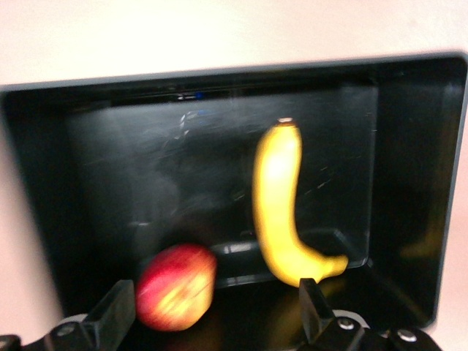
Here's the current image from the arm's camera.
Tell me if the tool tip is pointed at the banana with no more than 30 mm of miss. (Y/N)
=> N
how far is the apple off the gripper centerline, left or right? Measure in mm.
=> left by 46 mm
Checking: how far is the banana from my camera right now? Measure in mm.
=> roughly 299 mm
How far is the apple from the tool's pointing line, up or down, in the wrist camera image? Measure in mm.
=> down by 47 mm
